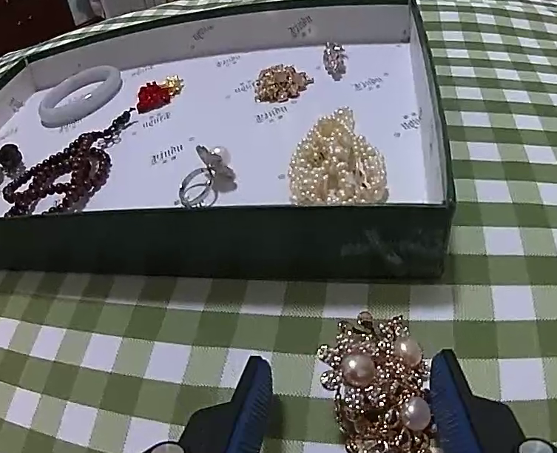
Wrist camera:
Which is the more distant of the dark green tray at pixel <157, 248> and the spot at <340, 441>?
the dark green tray at pixel <157, 248>
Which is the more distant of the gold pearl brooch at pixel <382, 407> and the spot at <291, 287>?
the spot at <291, 287>
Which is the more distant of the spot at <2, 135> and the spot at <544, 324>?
the spot at <2, 135>
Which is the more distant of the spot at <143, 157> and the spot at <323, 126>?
the spot at <143, 157>
